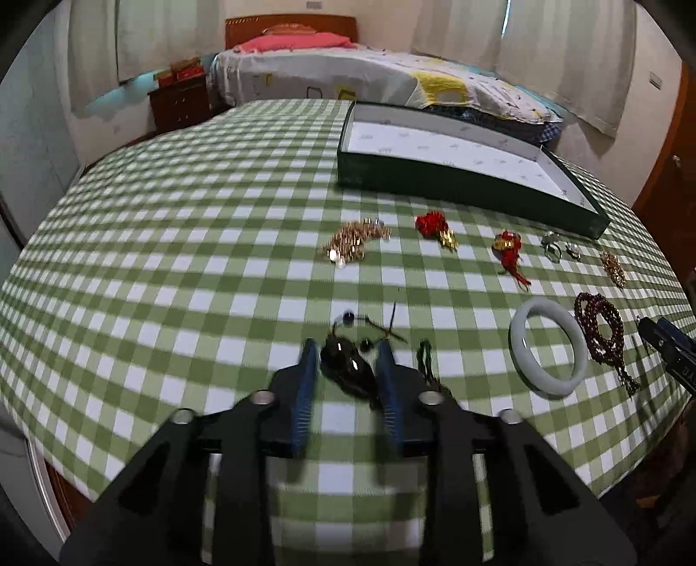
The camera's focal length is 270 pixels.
The actual distance between the checked tablecloth at column 174, row 261 and the green box at column 435, row 179 is close to 8.5in.
The real-world distance between point column 277, row 331 and the dark pendant at column 346, row 359 is approximately 1.7in.
The image puts the dark pendant at column 346, row 359 at a depth of 4.6in.
The distance of point column 216, row 252 from point column 396, row 379 is about 5.7in.
Along the camera's viewing axis, the green box at column 435, row 179 is 8.2in out.
The checked tablecloth at column 174, row 261 has a depth from the camera of 6.4in.
